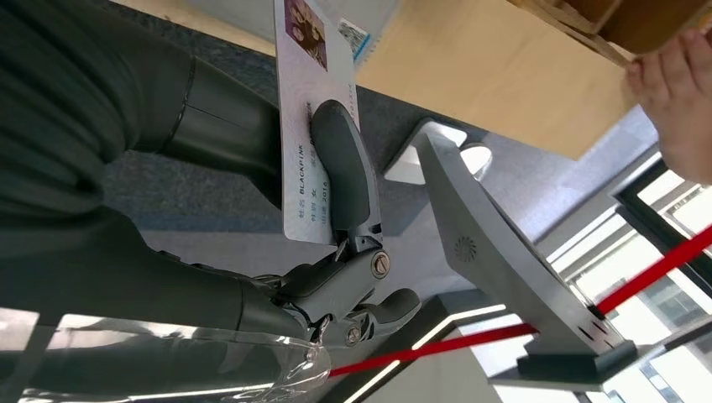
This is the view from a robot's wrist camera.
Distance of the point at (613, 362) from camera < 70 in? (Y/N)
Y
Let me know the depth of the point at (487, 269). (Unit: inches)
46.4 in
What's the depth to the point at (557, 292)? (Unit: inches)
44.2 in
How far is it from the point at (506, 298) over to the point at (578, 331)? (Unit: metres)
0.211 m
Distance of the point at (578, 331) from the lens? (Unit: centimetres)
101.7 cm
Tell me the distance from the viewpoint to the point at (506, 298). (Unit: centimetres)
115.4 cm
